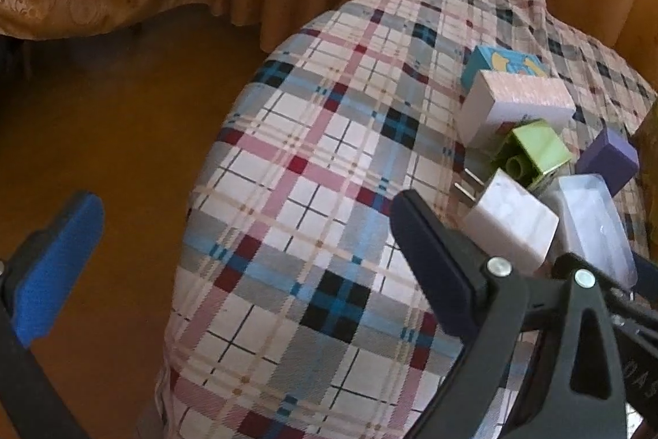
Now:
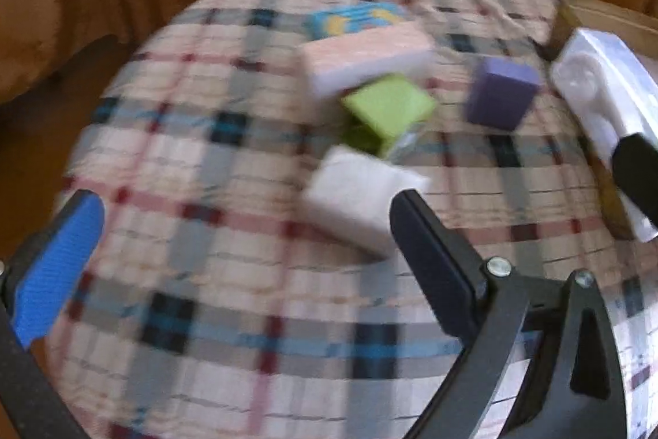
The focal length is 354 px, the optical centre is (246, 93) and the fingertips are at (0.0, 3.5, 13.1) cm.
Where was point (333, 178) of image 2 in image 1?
[496, 197]
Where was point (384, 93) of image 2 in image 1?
[539, 135]
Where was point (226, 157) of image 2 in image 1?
[398, 155]
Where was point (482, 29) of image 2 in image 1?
[591, 105]
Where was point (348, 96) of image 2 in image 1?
[512, 129]
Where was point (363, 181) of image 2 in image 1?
[519, 206]
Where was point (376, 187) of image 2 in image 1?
[528, 215]
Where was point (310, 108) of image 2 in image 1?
[471, 130]
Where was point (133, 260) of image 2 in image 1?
[305, 234]
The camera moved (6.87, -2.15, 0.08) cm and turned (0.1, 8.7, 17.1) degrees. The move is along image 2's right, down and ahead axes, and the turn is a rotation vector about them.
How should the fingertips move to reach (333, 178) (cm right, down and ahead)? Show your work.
In image 1: (496, 197)
Lens distortion: too large to triangulate
Depth ≈ 14.7 cm
Right of the camera ≈ 3.8 cm
Down from the camera ≈ 3.7 cm
Offset = (right, down, depth) − fingertips = (3.8, 3.7, 14.7) − (0.0, 3.5, 13.1) = (3.8, 0.2, 1.6) cm
Is that point where the fingertips would close? maybe
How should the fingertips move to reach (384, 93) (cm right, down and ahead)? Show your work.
In image 1: (539, 135)
Lens distortion: too large to triangulate
Depth ≈ 16.6 cm
Right of the camera ≈ 6.9 cm
Down from the camera ≈ 0.0 cm
Offset = (right, down, depth) − fingertips = (6.9, 0.0, 16.6) − (0.0, 3.5, 13.1) = (6.9, -3.5, 3.5) cm
Is that point where the fingertips would close? no
